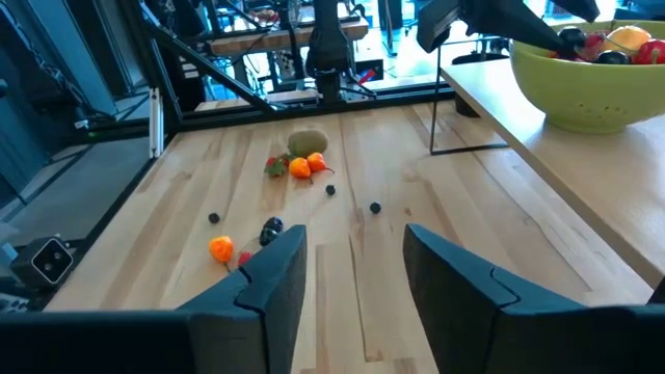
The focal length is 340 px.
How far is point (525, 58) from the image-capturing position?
275 millimetres

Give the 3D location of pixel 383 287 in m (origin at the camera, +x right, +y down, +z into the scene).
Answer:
(0.056, 0.106, 0.360)

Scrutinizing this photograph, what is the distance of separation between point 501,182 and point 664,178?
255 mm

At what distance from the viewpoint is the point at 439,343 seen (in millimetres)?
82

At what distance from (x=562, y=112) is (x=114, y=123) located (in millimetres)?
884

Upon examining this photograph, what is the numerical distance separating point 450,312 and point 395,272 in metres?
0.311

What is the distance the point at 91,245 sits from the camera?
0.472 m

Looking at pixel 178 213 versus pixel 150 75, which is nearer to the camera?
pixel 178 213

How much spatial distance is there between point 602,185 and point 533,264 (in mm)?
157

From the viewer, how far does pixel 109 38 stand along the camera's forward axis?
329.9 centimetres

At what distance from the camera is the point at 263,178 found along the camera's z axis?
56.7 centimetres

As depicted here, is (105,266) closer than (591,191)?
No

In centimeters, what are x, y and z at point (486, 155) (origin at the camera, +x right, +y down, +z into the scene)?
(25.5, -5.3, 55.2)

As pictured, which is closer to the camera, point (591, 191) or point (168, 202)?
point (591, 191)

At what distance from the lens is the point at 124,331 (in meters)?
0.034

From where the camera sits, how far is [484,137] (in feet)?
1.958

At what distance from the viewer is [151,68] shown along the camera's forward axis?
68.0cm
